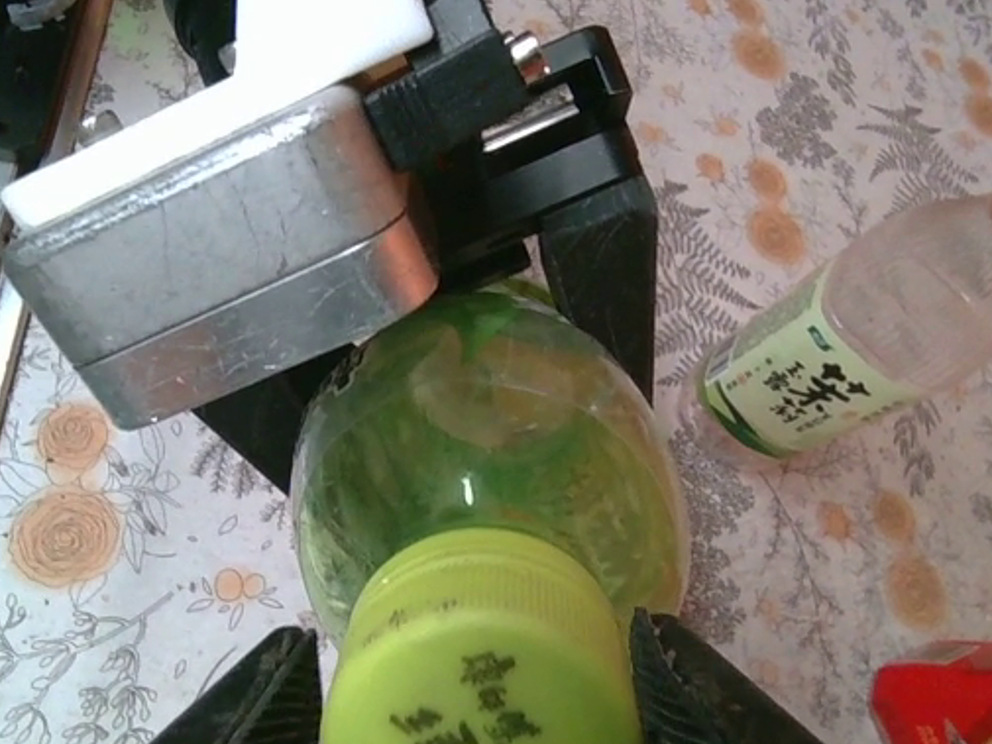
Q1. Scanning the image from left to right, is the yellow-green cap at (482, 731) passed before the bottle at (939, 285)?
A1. yes

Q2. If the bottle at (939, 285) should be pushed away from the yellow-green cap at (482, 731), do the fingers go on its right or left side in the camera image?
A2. left

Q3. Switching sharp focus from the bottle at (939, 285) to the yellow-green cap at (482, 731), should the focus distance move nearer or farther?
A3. nearer

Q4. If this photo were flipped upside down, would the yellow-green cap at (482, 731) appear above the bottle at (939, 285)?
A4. yes

